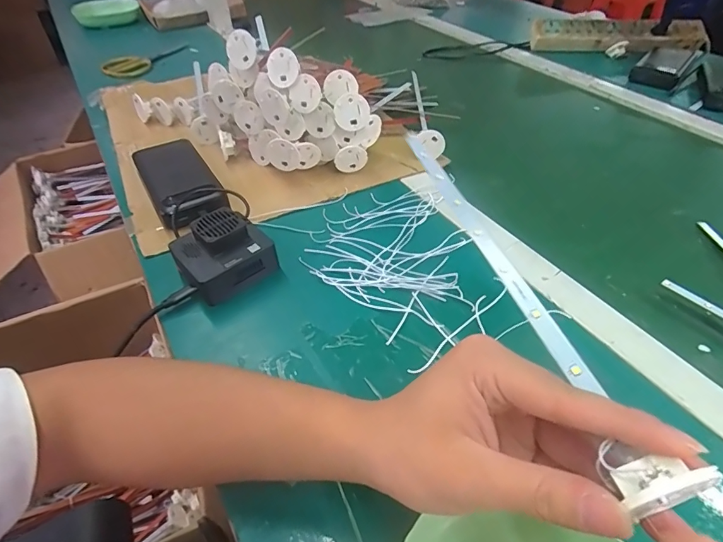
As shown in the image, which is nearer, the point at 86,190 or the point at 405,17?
the point at 405,17

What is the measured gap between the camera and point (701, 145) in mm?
623

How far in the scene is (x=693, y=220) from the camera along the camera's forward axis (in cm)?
48.4

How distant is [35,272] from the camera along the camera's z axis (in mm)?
1539

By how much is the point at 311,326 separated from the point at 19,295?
170.5 cm

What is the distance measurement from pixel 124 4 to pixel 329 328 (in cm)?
125.8

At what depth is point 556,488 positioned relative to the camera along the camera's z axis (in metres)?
0.16

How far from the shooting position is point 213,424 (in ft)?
0.78

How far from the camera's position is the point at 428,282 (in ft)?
1.31

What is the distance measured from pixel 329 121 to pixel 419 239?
0.17m

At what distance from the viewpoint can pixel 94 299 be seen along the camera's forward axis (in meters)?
0.98

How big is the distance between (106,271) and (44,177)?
0.52m

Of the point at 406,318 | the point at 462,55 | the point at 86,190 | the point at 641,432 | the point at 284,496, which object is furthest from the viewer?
the point at 86,190

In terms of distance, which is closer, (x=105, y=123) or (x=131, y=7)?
(x=105, y=123)

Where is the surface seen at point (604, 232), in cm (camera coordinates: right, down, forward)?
(25.5, -4.0, 46.2)

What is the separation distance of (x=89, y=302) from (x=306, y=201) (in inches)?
29.26

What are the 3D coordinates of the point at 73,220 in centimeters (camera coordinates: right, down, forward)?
(-82.5, -14.6, 126.0)

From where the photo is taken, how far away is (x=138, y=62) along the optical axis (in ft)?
2.79

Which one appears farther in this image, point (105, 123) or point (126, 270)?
point (126, 270)

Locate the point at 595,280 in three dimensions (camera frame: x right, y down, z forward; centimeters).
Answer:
(22.1, 0.9, 41.4)

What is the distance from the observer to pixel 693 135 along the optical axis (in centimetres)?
64.7

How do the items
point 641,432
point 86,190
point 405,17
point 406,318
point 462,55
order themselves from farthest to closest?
point 86,190 → point 405,17 → point 462,55 → point 406,318 → point 641,432

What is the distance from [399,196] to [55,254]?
3.354ft
